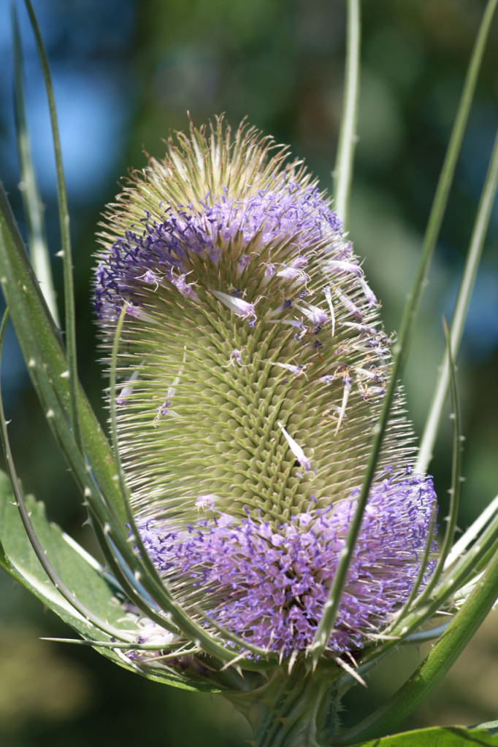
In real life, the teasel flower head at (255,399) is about 7.3 cm long.
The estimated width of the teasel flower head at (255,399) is 3.7 cm.
